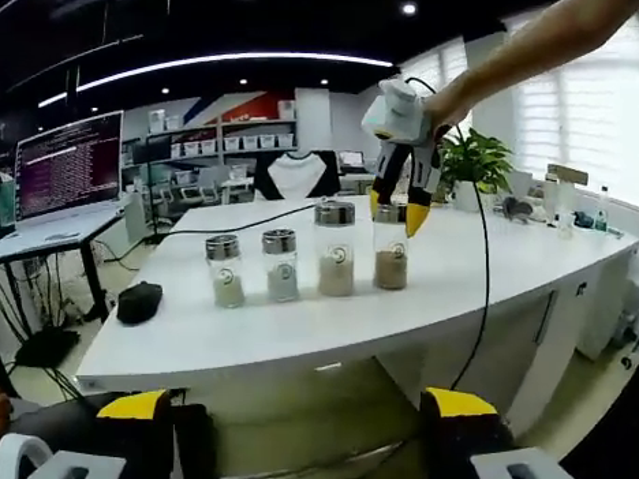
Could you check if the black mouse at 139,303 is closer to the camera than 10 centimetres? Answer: No
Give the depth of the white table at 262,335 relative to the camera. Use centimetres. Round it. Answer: 30 centimetres
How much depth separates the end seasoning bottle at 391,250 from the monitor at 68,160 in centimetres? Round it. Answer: 8 centimetres
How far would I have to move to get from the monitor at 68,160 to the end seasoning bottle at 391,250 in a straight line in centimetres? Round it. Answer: 74 centimetres
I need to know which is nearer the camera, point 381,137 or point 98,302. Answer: Point 381,137
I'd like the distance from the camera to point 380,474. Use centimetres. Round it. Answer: 72 centimetres
